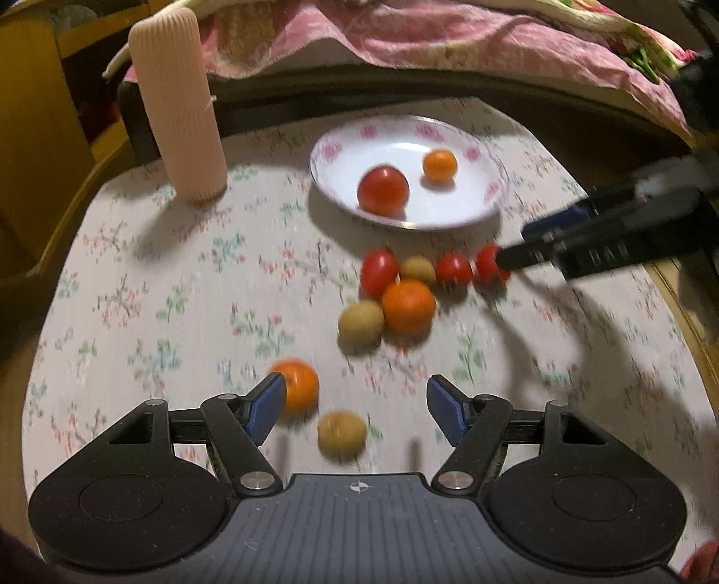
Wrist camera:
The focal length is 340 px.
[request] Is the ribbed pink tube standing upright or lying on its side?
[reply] The ribbed pink tube is standing upright.
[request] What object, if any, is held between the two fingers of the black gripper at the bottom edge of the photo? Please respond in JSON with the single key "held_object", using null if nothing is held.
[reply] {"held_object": null}
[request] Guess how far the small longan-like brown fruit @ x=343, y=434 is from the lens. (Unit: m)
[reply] roughly 0.168 m
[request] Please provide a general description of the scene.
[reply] Small round red, orange and yellowish-brown fruit-like objects are spread over a surface with a white floral covering, near a white bowl with pink decorations. A ribbed pink tube is at the far left of the surface, and pink patterned fabric is visible behind it. Black robotic equipment appears at the bottom and on the right side of the view.
